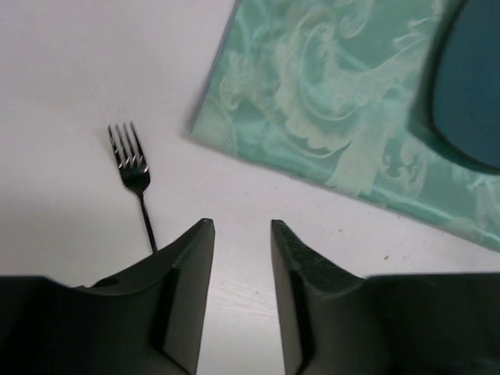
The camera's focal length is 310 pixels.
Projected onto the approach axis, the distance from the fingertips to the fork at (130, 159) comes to 100 millimeters.
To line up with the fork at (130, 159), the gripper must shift left.
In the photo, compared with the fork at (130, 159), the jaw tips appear lower.
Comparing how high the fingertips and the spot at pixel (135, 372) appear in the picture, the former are higher.
